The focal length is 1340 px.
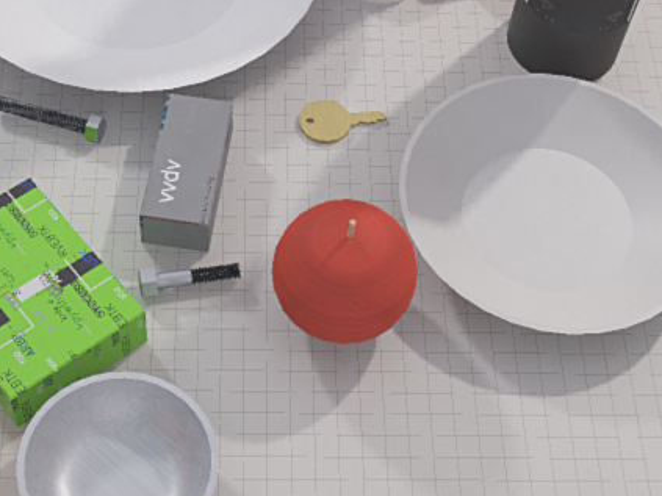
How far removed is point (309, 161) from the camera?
0.665 meters

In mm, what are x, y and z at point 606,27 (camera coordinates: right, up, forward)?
(137, 110, 669)

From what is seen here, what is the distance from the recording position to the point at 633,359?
2.032 ft

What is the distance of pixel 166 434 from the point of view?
0.573 m

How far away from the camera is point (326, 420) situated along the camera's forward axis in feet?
1.938

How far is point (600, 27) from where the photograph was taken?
2.189 feet

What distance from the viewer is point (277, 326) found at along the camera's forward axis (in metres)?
0.614

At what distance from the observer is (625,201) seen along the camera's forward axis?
0.662 meters

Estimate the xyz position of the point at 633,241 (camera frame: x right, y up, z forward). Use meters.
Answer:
(0.145, 0.003, 0.649)

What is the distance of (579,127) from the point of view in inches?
26.60

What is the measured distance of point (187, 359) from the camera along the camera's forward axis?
601mm
